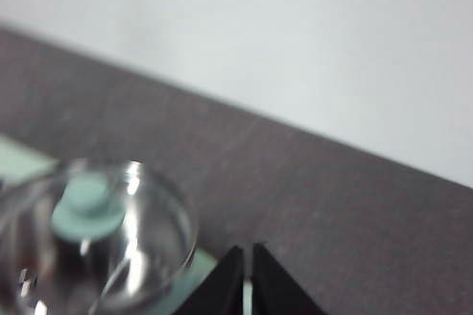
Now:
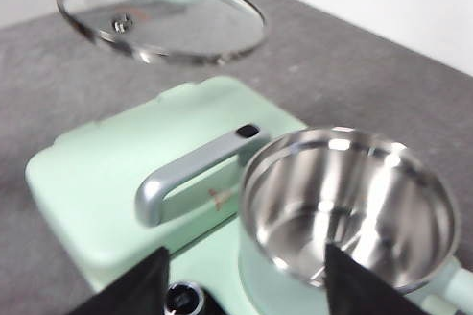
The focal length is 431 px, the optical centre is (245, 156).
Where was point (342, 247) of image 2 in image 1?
[111, 277]
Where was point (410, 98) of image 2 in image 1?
[183, 130]
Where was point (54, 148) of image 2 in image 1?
out of view
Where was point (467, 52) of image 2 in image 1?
[226, 84]
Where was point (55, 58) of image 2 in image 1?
out of view
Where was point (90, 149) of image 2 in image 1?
out of view
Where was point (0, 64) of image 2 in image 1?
out of view
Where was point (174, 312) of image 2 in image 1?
out of view
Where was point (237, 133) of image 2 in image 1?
out of view
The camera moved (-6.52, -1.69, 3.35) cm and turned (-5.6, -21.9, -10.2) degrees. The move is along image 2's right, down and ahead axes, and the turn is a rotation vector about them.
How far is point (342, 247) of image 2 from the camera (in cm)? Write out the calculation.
Same point in image 1: (111, 277)
Lens distortion: small
Without the rotation = (111, 277) rotated by (5.6, 21.9, 10.2) degrees = (266, 218)
Disparity in x = 266 - 342 = -76 px
Pixels from centre = 266 - 245 = 21 px
Depth = (focal length * move right - pixels from centre * move ahead) / disparity = (431 * (-6.52) - 21 * 3.35) / (-76) = (-2810.12 - 70.35) / (-76) = -2880.47 / (-76) = 37.9 cm
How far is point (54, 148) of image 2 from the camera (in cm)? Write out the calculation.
Same point in image 1: out of view, so can't triangulate
Depth by eye ~ 41.4 cm
